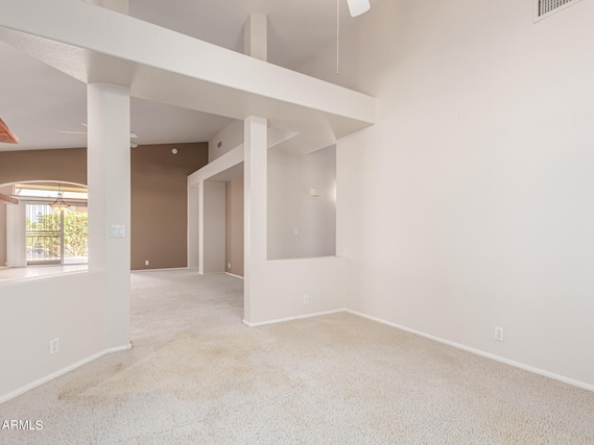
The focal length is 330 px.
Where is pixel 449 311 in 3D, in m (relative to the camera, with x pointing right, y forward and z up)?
(1.54, 3.27, -0.89)

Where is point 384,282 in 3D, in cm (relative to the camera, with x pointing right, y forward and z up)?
(108, 402, -75)

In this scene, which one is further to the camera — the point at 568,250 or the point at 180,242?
the point at 180,242

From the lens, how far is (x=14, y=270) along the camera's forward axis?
28.3ft

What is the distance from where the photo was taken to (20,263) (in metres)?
9.24

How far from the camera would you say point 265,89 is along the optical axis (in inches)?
131

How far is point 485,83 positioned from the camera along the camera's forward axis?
298 centimetres

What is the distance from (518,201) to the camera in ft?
8.96

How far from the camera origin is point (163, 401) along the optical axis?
2189 millimetres

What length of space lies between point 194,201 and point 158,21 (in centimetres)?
603

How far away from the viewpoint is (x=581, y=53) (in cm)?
237

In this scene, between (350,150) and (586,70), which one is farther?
(350,150)

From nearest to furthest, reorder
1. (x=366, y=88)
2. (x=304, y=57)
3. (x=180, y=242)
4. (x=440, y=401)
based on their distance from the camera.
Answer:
1. (x=440, y=401)
2. (x=366, y=88)
3. (x=304, y=57)
4. (x=180, y=242)

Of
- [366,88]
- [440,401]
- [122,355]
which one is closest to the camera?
[440,401]

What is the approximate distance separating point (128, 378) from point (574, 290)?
3427mm

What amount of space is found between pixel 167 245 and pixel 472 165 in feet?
27.2

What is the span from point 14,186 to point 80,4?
9443mm

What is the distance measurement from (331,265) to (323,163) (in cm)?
285

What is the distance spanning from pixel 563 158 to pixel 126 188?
3.73 meters

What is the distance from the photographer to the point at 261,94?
3299 mm

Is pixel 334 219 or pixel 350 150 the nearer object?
pixel 350 150

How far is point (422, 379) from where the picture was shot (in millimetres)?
2482

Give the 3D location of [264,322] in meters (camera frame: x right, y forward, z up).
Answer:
(-0.39, 3.94, -1.20)
